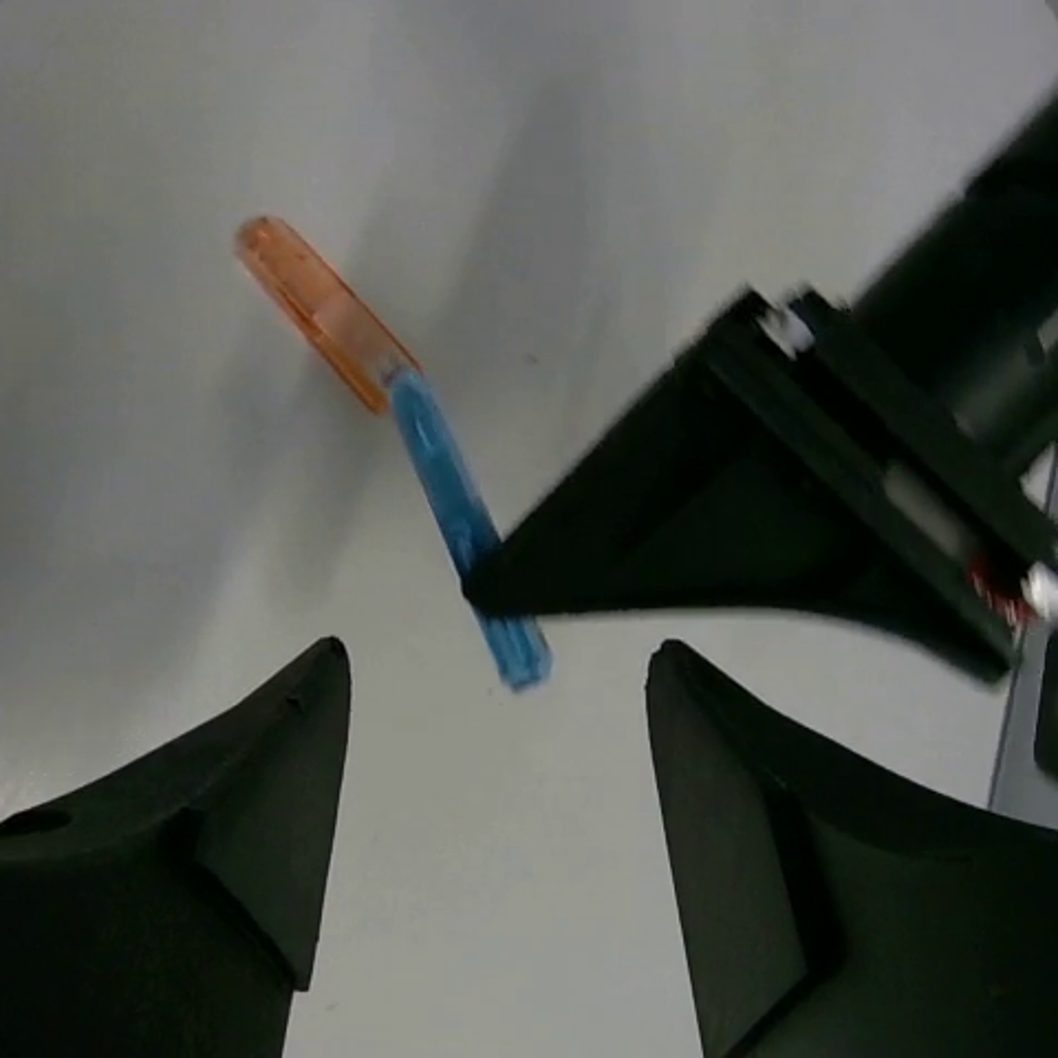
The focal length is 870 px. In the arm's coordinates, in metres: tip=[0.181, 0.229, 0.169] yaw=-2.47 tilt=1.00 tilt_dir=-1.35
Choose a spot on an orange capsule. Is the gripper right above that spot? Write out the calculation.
Orange capsule: pixel (318, 303)
Spot straight below the gripper: (196, 604)
Error right in the picture ≈ 0.040 m
Error up in the picture ≈ 0.110 m
Picture right, in the arm's axes = (cos(yaw), sin(yaw)) = (cos(-2.47), sin(-2.47)) = (-0.783, -0.622)
Picture up, in the arm's axes = (-sin(yaw), cos(yaw)) = (0.622, -0.783)
Move = error right · picture right + error up · picture up = 0.040 · (-0.783, -0.622) + 0.110 · (0.622, -0.783) = (0.037, -0.111) m
New position = tip + move = (0.181, 0.229) + (0.037, -0.111) = (0.218, 0.118) m
Length of the move = √(0.037² + (-0.111)²) = 0.117 m
Lined up (within 0.02 m)? 0.117 ≥ 0.02, so no
